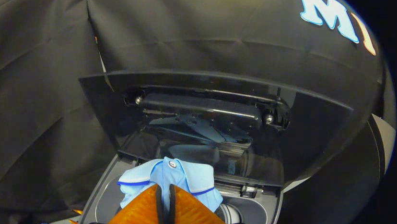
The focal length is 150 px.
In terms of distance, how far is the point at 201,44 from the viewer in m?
0.574

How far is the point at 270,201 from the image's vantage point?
237mm

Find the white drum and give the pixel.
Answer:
[230,213]

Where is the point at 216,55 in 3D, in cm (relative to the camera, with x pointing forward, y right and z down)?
(60.3, 8.3, -26.7)

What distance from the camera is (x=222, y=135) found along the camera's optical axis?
18.6 cm

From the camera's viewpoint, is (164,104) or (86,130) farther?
(86,130)

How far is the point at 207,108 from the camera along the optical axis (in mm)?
155

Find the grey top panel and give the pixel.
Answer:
[266, 214]

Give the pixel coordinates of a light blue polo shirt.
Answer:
(165, 175)

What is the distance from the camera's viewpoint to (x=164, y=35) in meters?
0.540

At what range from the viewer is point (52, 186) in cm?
37.6

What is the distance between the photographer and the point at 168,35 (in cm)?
54.1

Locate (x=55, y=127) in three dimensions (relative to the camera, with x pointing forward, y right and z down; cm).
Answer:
(40.5, -54.7, 6.0)

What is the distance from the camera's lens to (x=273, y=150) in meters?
0.187

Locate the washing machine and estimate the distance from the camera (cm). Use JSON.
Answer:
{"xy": [98, 200], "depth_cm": 22.5}

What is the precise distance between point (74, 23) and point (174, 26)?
416 millimetres

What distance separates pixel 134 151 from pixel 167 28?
534 mm

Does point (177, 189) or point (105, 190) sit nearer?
point (177, 189)

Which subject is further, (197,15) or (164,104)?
(197,15)

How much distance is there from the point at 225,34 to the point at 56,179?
103.9 cm

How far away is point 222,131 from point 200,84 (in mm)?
68
